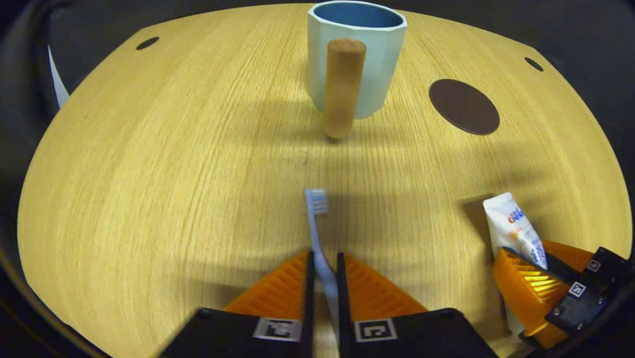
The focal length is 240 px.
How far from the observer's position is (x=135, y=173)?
20.1 cm

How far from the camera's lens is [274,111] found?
233 mm

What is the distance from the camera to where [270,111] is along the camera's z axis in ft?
0.763

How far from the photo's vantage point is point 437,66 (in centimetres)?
27.9

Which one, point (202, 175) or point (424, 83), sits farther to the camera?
point (424, 83)

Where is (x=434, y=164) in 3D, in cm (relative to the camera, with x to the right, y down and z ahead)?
(11.3, -1.3, 20.7)

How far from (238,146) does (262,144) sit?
0.024 m

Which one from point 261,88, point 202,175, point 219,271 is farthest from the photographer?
point 261,88

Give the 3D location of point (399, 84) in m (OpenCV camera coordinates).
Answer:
(0.100, -0.128, 0.252)

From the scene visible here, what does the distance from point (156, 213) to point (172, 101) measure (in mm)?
163

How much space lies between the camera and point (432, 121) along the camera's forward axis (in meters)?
0.231

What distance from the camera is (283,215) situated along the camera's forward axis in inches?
7.34

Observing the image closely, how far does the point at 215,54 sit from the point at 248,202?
0.271 meters

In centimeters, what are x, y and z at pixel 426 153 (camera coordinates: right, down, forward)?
(10.6, -2.7, 21.2)

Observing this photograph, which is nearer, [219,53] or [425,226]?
[425,226]

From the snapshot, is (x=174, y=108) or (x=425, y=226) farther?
(x=174, y=108)

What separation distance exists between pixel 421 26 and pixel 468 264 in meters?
0.457

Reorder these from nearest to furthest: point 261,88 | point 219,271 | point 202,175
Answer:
point 219,271
point 202,175
point 261,88

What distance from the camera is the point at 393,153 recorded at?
211 millimetres

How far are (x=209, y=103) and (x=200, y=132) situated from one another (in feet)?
0.154

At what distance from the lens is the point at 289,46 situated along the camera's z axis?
0.289 meters

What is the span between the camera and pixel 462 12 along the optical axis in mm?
322
